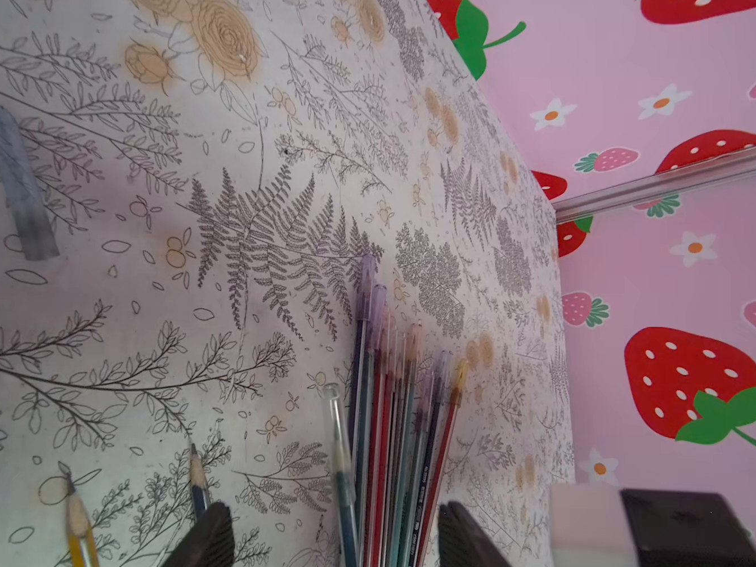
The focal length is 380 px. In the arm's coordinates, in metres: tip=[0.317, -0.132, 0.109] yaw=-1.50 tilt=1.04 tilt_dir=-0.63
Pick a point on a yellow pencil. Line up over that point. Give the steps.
Yellow pencil: pixel (81, 540)
Going straight down, the gripper lands at: (171, 470)
Gap right in the image ≈ -0.030 m
Gap up in the image ≈ -0.018 m
Image right, in the arm's axes = (cos(yaw), sin(yaw)) = (cos(-1.50), sin(-1.50)) = (0.071, -0.997)
Image up, in the arm's axes = (-sin(yaw), cos(yaw)) = (0.997, 0.071)
Move = gap right · image right + gap up · image up = -0.030 · (0.071, -0.997) + (-0.018) · (0.997, 0.071) = (-0.020, 0.029) m
Target = tip + move = (0.317, -0.132) + (-0.020, 0.029) = (0.297, -0.103) m
Distance to move = √((-0.020)² + 0.029²) = 0.035 m
Already lined up (within 0.02 m)? 0.035 ≥ 0.02, so no
